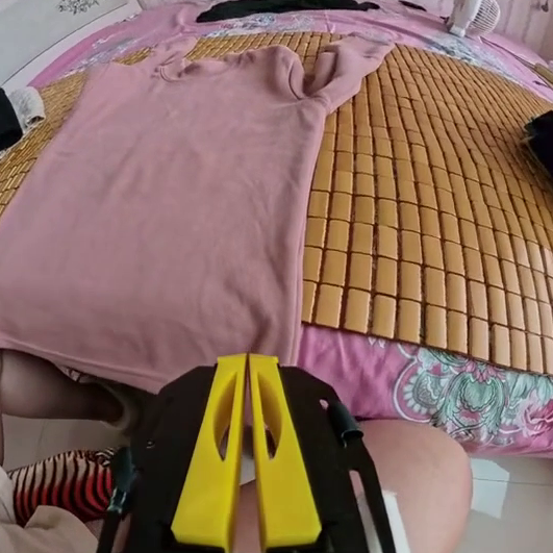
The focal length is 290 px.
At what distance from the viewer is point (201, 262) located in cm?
28.0

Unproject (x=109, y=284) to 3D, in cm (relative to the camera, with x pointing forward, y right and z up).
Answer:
(27.6, -17.3, -0.1)

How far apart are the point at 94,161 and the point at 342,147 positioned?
0.364 m

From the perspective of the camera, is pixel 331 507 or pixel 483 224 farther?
pixel 483 224

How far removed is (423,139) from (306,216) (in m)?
0.234

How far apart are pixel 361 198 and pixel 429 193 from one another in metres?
0.085

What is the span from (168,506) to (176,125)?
0.493 meters

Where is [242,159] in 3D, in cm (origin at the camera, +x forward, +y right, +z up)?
(35.8, -4.0, 14.8)

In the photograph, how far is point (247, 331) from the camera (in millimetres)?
246

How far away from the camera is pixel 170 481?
0.055m

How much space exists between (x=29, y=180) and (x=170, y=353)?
460 mm

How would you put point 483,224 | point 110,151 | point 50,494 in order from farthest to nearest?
point 110,151
point 483,224
point 50,494

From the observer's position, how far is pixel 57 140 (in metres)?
0.459

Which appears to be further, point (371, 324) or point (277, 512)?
point (371, 324)

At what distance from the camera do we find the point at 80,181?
1.237 feet

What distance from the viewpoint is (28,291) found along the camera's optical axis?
0.291 metres

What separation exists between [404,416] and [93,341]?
326 millimetres

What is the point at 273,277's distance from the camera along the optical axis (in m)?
0.263

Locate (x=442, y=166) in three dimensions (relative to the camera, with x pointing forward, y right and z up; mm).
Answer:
(342, 211, 152)

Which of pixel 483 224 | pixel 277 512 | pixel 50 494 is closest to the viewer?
pixel 277 512

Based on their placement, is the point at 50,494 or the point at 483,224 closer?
the point at 50,494

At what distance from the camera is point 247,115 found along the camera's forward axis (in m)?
0.420

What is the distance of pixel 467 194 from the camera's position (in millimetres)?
319
